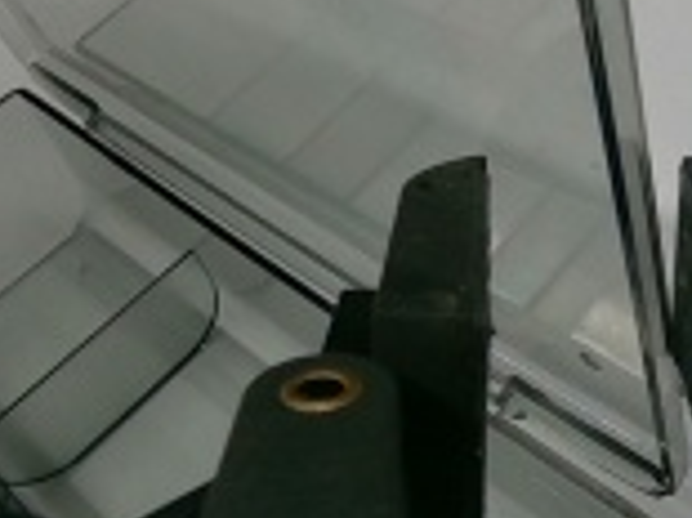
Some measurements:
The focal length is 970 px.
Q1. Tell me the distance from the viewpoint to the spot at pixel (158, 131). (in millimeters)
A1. About 226 mm.

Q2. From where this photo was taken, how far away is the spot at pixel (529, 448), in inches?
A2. About 5.7 in from the camera.

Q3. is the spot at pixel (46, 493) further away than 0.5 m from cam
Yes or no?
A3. no

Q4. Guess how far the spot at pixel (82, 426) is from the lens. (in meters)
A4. The camera is 0.220 m from the spot at pixel (82, 426).

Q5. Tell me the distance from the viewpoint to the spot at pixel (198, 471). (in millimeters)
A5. Estimated at 212 mm.

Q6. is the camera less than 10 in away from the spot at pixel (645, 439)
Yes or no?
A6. yes

